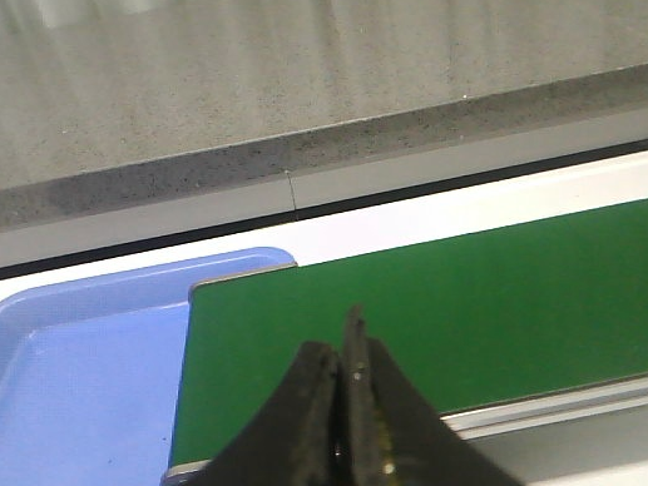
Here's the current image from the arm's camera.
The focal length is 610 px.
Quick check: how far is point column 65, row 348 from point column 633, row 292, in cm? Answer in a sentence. In the real scene, point column 65, row 348 and point column 633, row 292 are separated by 42.8 cm, point to point.
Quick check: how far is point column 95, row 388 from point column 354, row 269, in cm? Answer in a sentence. In the real scene, point column 95, row 388 and point column 354, row 269 are separated by 21.7 cm, point to point.
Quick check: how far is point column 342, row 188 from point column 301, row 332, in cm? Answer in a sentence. In the real scene, point column 342, row 188 and point column 301, row 332 are separated by 25.1 cm, point to point.
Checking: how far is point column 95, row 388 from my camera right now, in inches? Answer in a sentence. The camera sees point column 95, row 388 at a depth of 18.5 in.
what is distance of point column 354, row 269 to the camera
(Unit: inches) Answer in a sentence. The depth of point column 354, row 269 is 16.8 in.
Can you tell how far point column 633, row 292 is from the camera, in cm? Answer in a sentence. Looking through the camera, point column 633, row 292 is about 35.9 cm away.
